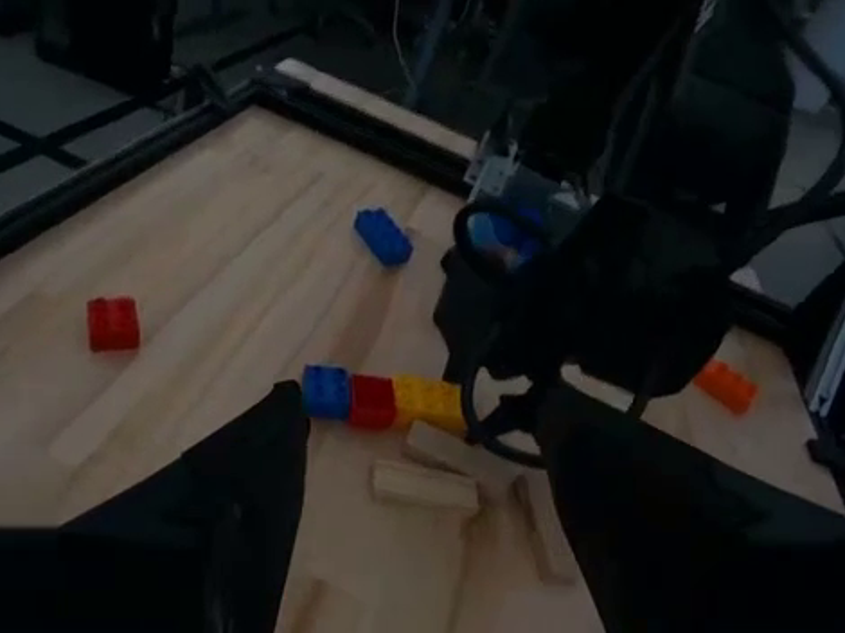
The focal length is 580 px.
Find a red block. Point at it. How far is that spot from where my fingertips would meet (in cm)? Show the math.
Where the fingertips would meet: at (431, 415), depth ≈ 11.0 cm
Red block: at (112, 312), depth ≈ 40.0 cm
Forward = object depth - fingertip depth = 40.0 - 11.0 = 29.0 cm
Right of the fingertips ≈ -19.3 cm
Down from the fingertips ≈ -2.0 cm
Straight-line distance = √(forward² + right² + down²) = √(29.0² + (-19.3)² + (-2.0)²) = 34.9 cm
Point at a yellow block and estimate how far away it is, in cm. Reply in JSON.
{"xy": [423, 396], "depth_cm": 42.9}
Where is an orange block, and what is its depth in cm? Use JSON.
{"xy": [727, 387], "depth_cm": 57.5}
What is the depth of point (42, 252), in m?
0.447
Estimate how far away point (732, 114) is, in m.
0.290
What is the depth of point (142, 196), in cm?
53.5
